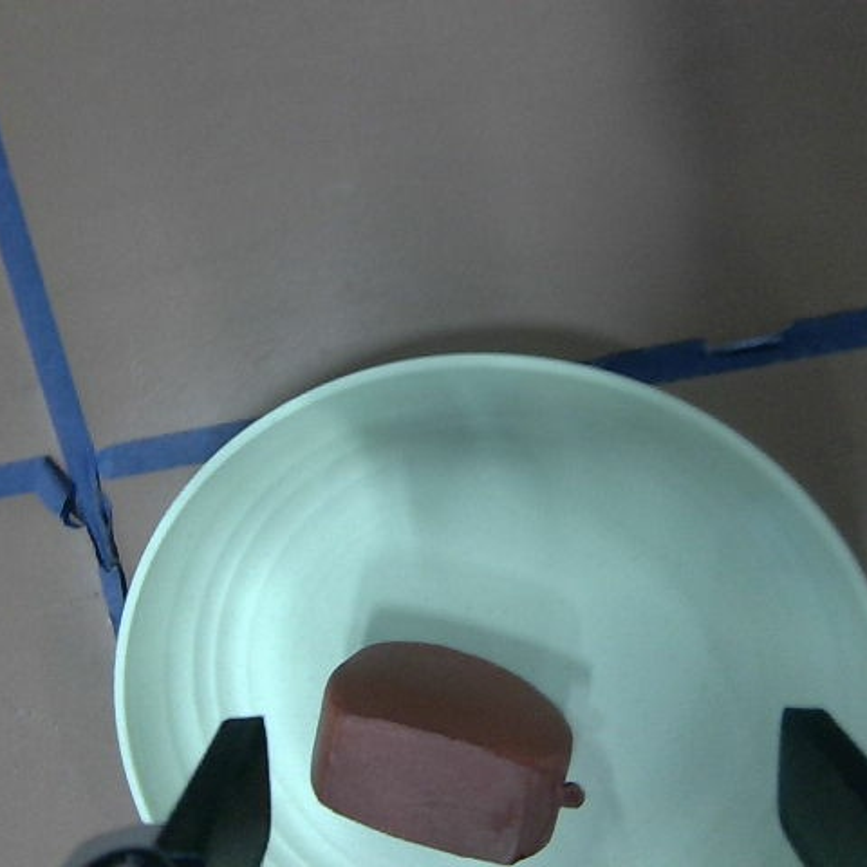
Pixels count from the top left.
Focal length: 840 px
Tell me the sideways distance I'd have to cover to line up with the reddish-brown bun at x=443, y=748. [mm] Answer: 15mm to the left to line up with the reddish-brown bun at x=443, y=748.
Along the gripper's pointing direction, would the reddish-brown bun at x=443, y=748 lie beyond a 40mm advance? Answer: nope
